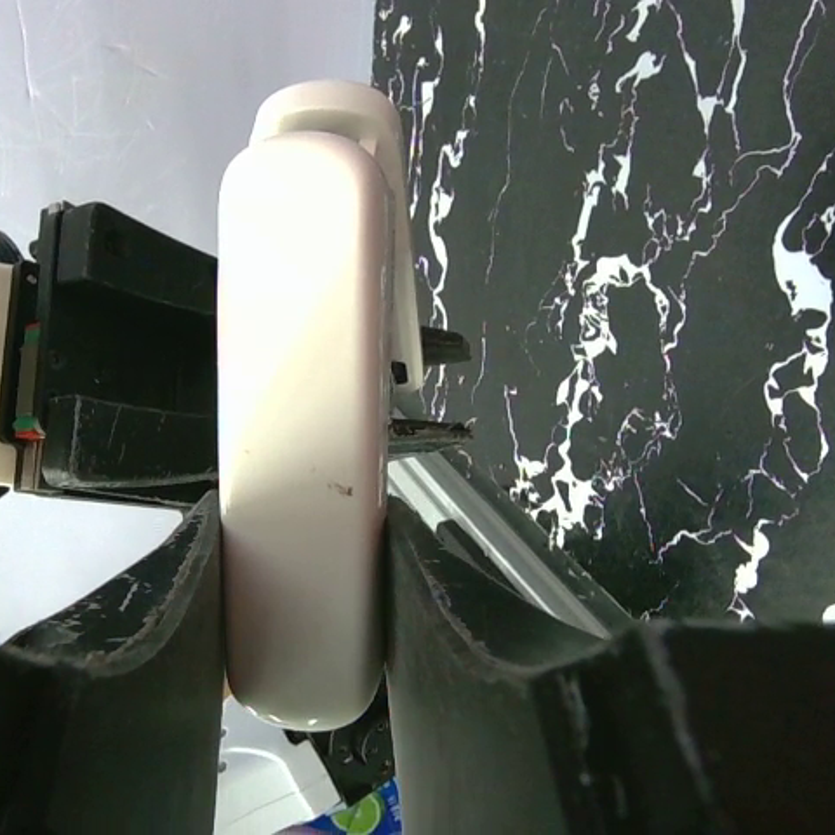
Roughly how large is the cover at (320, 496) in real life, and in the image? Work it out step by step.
True size ≈ 12.0 cm
Edge pixels: (320, 82), (320, 729)
Apparent size = 729 - 82 = 647 px
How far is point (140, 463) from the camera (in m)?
0.17
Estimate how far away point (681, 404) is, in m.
0.27
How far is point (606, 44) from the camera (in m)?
0.27
